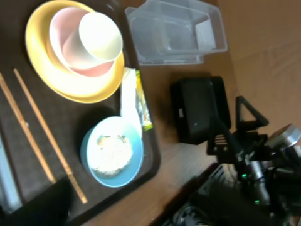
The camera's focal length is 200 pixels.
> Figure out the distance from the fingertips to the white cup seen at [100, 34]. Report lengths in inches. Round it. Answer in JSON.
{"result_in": 11}
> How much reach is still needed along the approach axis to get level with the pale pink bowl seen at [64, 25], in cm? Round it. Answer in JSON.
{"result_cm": 28}
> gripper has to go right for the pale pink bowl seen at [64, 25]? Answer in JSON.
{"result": false}
